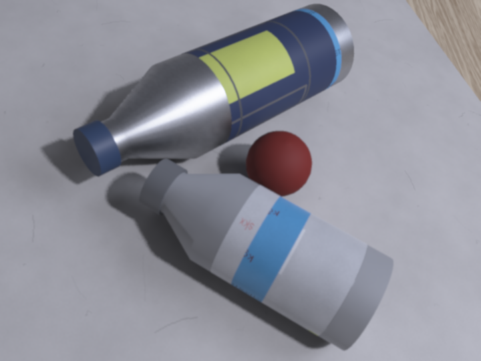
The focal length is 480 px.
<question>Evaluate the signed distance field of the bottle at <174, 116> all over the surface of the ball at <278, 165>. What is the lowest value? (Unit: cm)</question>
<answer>about 1.0 centimeters</answer>
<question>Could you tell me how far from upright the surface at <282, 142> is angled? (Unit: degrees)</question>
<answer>about 82 degrees</answer>
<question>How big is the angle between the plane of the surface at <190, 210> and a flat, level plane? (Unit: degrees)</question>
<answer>about 49 degrees</answer>
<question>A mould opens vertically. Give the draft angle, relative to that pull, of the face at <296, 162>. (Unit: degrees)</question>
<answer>about 53 degrees</answer>
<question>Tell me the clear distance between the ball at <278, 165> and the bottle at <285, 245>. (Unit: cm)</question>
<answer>about 1.4 centimeters</answer>
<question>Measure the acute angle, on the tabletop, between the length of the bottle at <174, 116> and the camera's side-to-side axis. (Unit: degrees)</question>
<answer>about 41 degrees</answer>
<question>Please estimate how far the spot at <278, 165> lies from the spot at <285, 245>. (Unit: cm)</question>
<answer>about 6.6 centimeters</answer>
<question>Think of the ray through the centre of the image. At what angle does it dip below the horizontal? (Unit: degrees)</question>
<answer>about 52 degrees</answer>
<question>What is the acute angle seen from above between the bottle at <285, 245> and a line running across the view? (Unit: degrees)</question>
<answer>about 28 degrees</answer>
